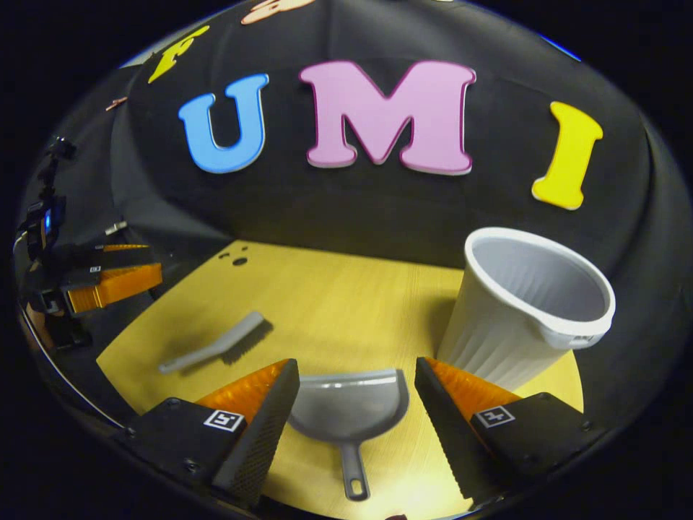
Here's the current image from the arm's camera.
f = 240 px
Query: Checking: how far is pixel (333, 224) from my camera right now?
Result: 24.2 inches
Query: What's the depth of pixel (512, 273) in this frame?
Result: 13.1 inches
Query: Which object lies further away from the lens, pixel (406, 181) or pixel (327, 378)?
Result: pixel (406, 181)
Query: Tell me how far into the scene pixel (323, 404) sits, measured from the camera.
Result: 11.7 inches
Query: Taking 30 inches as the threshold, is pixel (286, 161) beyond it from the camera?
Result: no
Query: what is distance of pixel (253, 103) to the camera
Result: 14.8 inches
